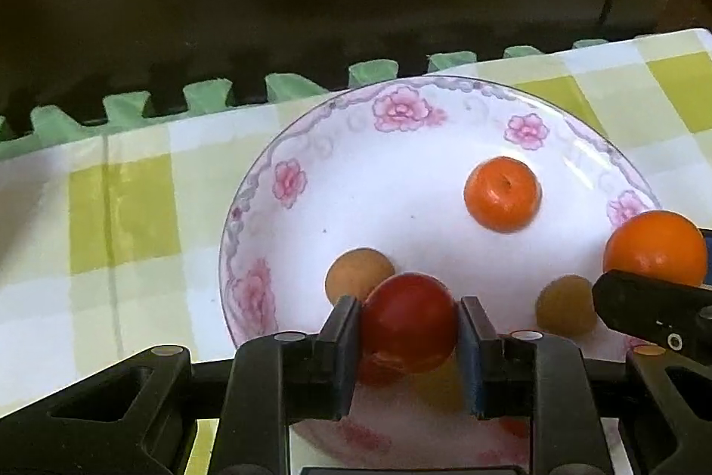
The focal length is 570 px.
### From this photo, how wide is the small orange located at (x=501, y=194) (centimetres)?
3.3 cm

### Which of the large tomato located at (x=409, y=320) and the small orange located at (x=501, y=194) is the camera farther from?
The small orange

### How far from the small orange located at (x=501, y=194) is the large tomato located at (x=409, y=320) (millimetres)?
106 mm

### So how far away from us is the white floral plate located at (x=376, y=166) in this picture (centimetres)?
25.9 cm

